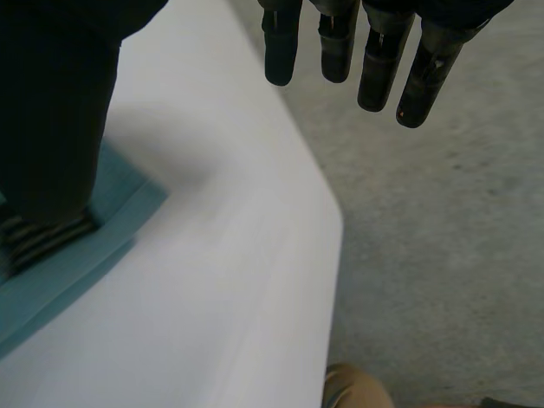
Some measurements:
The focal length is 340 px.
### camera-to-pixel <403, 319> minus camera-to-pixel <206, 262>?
about 48.6 centimetres

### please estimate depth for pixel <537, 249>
about 59.5 centimetres

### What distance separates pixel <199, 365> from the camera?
about 21.0 centimetres

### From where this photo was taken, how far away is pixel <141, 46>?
about 27.9 centimetres

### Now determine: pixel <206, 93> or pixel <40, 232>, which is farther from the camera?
pixel <206, 93>

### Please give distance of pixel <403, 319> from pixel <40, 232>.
about 75.0 centimetres

